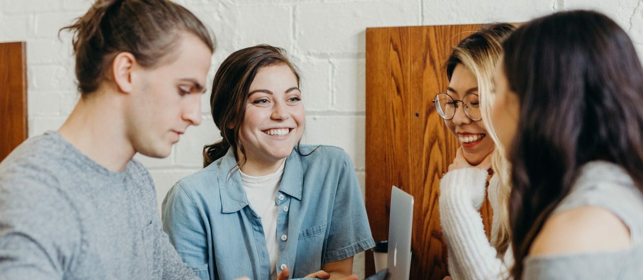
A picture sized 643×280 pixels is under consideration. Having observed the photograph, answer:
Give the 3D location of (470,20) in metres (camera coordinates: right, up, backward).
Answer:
(0.42, 0.34, -1.51)

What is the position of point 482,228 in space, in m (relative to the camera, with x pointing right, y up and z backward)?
(0.33, -0.18, -1.10)

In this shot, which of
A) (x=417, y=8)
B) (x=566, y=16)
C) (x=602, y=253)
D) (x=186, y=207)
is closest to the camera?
(x=602, y=253)

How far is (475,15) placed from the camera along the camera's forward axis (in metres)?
1.51

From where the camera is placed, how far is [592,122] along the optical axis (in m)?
0.67

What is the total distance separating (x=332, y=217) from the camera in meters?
1.41

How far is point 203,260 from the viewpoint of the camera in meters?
1.31

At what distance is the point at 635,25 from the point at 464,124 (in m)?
0.64

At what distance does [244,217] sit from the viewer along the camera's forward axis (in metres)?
1.32

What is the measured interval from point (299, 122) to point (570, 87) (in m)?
0.78

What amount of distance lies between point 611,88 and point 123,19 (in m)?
0.69

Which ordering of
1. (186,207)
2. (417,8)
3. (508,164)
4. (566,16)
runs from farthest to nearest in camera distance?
1. (417,8)
2. (186,207)
3. (508,164)
4. (566,16)

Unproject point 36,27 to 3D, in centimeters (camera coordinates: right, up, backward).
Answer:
(-95, 37, -177)

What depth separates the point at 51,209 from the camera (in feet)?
2.32

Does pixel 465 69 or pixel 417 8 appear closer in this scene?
pixel 465 69

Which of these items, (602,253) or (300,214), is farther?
(300,214)

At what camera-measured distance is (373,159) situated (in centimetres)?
156

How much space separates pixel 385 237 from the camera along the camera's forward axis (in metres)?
1.59

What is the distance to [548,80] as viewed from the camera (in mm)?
666

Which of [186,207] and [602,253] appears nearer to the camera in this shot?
[602,253]

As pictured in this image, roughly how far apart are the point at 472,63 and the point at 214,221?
71 cm

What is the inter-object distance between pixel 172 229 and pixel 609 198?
0.97 meters

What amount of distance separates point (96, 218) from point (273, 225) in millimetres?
618
